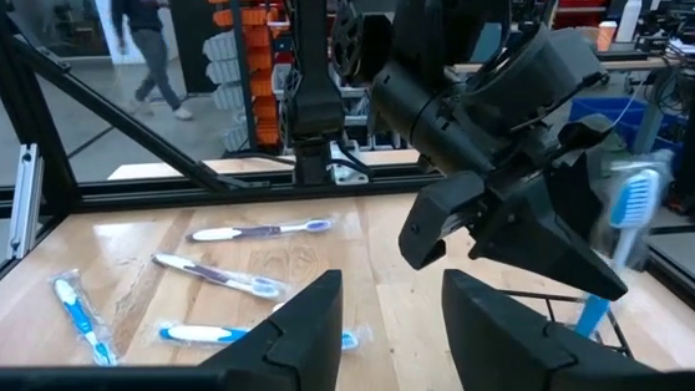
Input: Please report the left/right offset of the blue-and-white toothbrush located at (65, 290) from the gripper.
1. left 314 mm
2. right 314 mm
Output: 1. left 314 mm
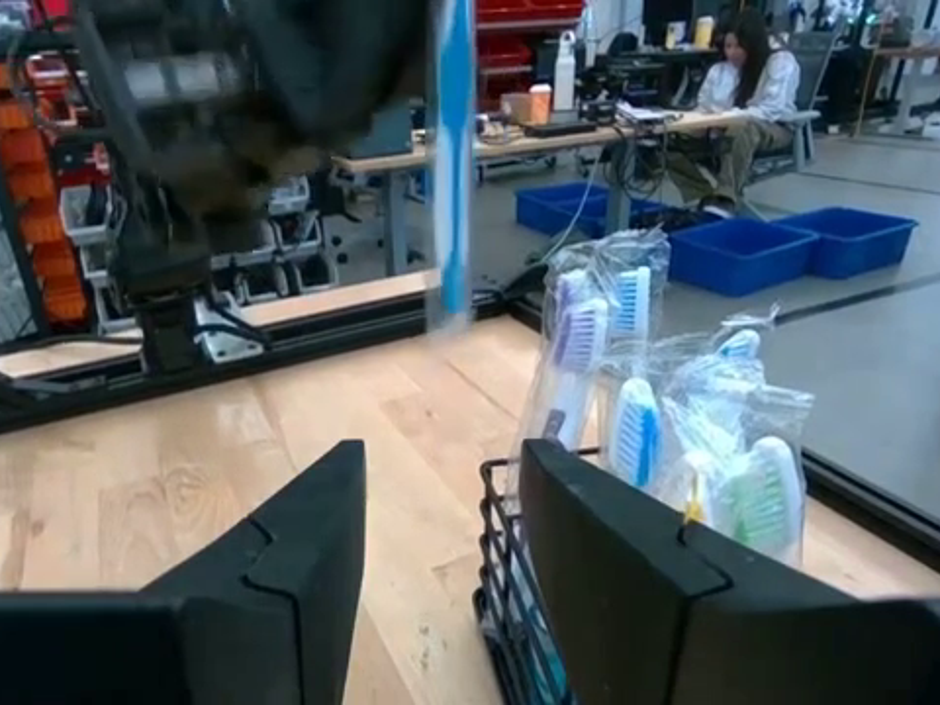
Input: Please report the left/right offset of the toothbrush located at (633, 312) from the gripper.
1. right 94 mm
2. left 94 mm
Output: 1. right 94 mm
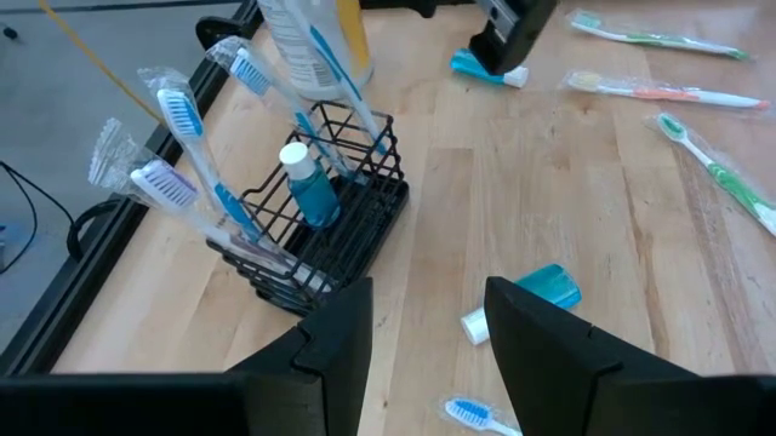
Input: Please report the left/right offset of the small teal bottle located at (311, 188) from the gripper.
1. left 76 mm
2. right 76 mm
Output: 1. left 76 mm
